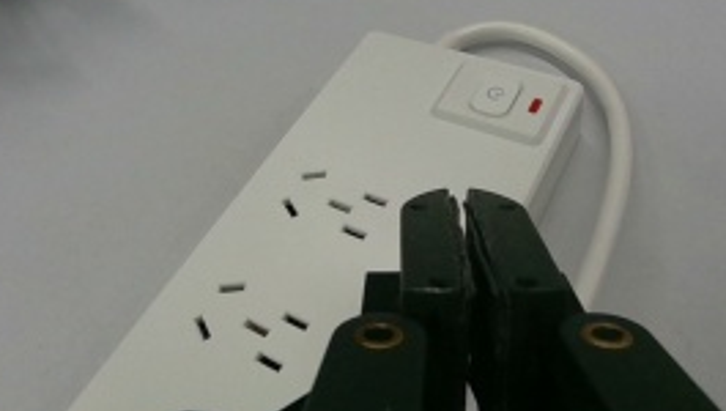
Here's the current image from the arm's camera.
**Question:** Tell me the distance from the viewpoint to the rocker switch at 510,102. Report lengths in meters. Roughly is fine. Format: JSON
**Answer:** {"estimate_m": 0.19}

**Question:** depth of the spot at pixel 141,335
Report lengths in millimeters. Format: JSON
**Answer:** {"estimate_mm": 170}

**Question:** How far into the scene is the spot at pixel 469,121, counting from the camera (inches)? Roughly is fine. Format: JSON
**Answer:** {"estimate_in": 8}

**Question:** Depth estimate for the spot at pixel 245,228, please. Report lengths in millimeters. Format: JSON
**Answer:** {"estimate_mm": 185}

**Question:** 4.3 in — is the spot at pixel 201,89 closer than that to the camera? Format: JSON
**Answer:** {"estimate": false}

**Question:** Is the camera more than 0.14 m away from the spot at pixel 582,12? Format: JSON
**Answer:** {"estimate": true}

